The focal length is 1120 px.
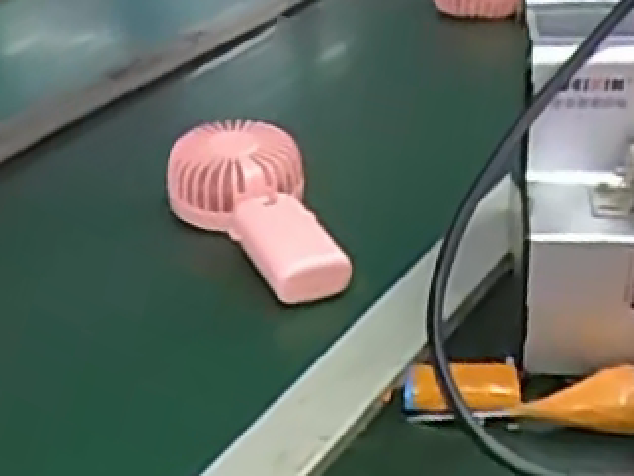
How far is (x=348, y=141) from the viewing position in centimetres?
135.9

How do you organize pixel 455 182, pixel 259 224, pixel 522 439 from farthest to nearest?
pixel 455 182, pixel 259 224, pixel 522 439

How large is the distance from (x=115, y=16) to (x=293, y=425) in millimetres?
1083

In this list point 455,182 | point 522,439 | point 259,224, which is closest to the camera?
point 522,439

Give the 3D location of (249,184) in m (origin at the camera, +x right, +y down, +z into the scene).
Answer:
(-0.041, -0.033, 0.690)

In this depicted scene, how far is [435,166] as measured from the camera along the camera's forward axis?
1391mm

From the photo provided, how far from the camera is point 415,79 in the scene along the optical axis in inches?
48.89

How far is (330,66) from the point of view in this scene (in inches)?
49.00

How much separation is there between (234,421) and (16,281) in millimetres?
196

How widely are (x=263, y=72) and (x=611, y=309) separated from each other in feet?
2.615

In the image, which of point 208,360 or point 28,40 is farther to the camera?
point 28,40

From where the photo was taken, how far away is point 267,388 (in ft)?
2.798

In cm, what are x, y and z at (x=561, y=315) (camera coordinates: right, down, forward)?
(11.1, 3.5, 52.6)

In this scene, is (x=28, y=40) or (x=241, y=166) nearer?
(x=241, y=166)

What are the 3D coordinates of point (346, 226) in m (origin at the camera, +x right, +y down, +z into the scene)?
(0.038, -0.016, 1.487)

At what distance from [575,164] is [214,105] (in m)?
0.839

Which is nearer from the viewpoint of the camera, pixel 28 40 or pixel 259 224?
pixel 259 224

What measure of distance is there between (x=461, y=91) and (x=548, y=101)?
2.451 ft

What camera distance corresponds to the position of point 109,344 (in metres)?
0.836

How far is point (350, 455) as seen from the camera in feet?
1.635

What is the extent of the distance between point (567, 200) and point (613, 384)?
3.45 inches

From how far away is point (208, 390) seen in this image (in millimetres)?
848

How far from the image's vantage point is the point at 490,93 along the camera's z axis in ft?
4.133
